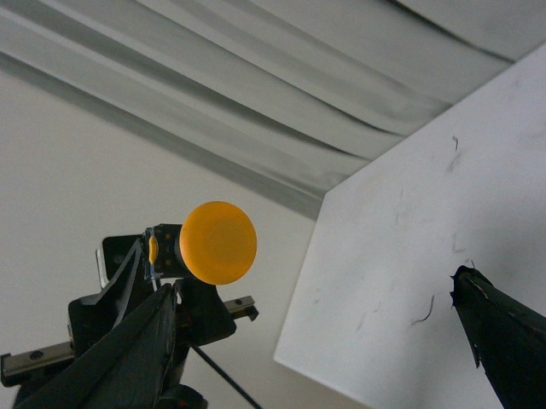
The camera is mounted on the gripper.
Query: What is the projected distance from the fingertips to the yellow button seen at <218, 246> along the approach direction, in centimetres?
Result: 3.9 cm
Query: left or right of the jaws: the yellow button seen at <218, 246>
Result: left
